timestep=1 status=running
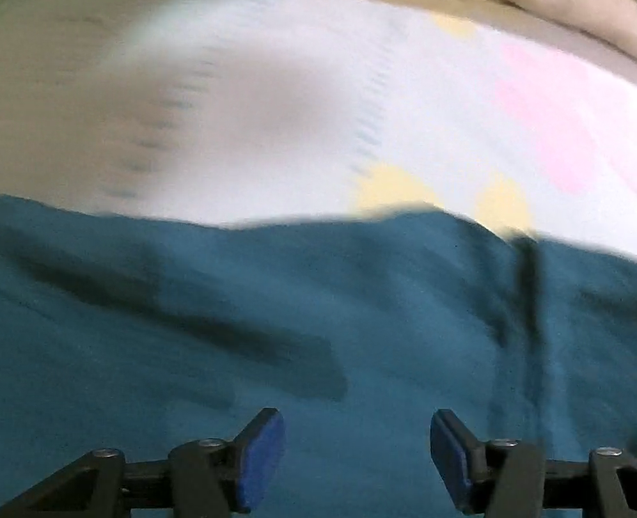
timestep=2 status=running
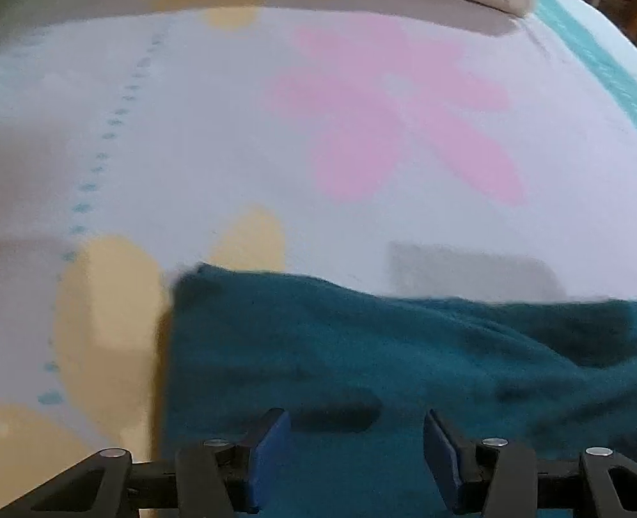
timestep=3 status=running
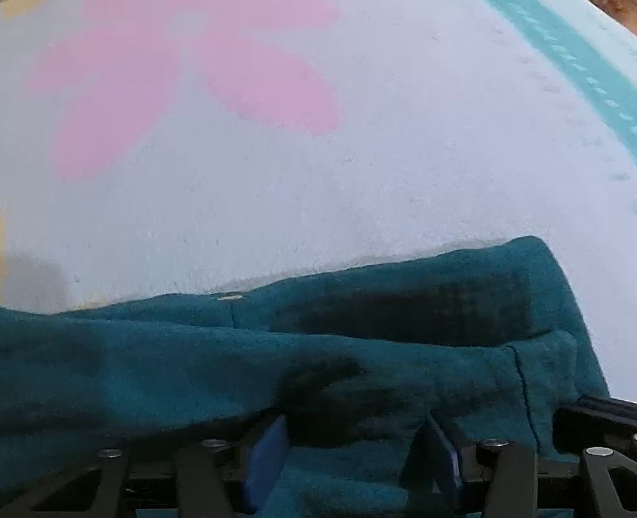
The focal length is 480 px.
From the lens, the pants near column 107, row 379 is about 0.13 m away.
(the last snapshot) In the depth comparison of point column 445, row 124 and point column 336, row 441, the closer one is point column 336, row 441.
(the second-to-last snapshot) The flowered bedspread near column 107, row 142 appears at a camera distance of 0.33 m.
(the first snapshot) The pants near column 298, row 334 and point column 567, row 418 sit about 0.15 m from each other.
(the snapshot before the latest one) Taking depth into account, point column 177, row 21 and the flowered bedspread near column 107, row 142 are 0.21 m apart.
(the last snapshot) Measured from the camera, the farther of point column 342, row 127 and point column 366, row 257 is point column 342, row 127.
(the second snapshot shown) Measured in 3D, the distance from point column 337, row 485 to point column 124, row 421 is 0.11 m.
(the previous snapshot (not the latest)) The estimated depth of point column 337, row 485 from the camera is 0.18 m.
